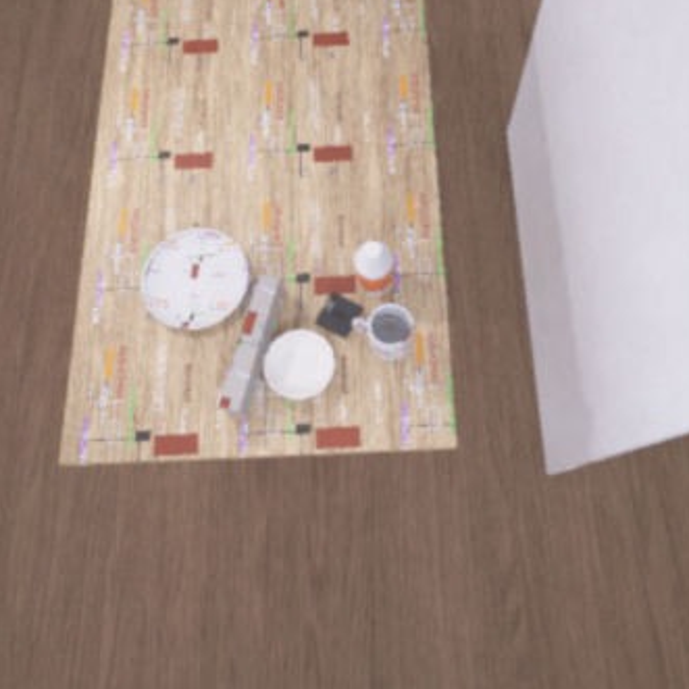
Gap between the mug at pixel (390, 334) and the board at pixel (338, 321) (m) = 0.021
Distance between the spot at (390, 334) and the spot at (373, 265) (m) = 0.146
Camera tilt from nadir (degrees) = 16
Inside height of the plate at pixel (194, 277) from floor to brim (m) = 0.015
